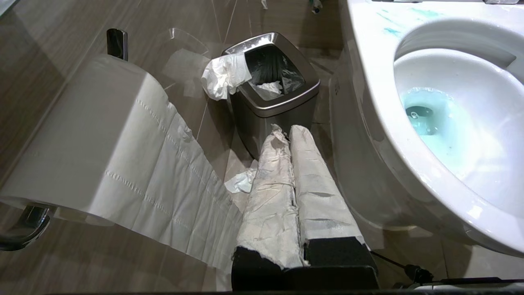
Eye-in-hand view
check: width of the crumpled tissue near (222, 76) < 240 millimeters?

Yes

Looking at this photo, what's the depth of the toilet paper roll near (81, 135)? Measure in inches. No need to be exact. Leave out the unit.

6

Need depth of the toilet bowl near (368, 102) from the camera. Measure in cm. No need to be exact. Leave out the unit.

43

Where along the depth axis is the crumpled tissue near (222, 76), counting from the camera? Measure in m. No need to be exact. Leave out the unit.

0.60

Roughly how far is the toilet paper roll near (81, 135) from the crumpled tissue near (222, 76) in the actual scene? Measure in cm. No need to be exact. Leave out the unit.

46

